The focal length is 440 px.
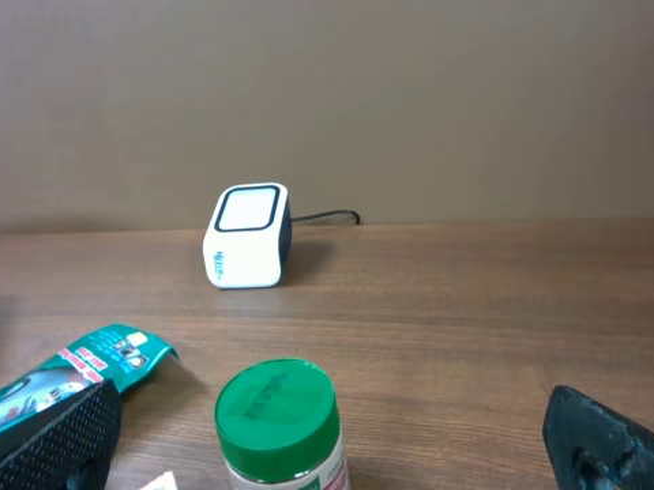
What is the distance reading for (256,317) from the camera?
460 millimetres

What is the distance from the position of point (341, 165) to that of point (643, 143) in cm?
36.9

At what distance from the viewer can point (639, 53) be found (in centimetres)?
47.4

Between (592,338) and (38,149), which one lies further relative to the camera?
(38,149)

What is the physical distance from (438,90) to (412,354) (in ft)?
1.080

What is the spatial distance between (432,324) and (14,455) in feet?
1.249

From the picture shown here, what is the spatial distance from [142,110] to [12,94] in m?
0.214

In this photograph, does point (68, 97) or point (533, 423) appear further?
point (68, 97)

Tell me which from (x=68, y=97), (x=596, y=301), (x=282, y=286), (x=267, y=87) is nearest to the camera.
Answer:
(x=596, y=301)

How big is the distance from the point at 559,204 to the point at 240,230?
40.9 cm

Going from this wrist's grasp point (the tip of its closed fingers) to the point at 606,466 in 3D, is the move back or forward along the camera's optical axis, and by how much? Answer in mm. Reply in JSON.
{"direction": "back", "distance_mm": 22}

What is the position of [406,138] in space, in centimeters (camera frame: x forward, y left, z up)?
(57.3, -10.4, 13.9)

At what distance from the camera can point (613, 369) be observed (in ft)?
1.103

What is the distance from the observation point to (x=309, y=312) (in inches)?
18.05

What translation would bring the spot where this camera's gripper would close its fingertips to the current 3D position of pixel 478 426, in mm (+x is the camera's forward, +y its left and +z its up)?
(210, -105, -92)

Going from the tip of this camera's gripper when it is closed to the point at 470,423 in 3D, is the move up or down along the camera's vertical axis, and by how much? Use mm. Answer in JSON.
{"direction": "down", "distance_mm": 91}

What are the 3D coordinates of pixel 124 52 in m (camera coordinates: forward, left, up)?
(0.597, 0.274, 0.261)

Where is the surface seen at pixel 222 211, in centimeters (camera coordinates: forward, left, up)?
(54.1, 12.7, 4.1)

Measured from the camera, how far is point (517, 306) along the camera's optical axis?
1.386ft

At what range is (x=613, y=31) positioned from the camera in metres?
0.470

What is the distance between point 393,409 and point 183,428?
0.524ft

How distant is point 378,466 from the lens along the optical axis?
287 millimetres

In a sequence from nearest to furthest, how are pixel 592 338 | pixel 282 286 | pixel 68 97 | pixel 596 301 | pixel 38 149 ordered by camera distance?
1. pixel 592 338
2. pixel 596 301
3. pixel 282 286
4. pixel 68 97
5. pixel 38 149

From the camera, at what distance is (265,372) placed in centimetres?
25.6

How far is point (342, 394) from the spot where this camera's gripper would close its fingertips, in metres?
0.267

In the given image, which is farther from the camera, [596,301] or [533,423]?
[596,301]

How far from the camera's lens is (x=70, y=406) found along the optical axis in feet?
0.258
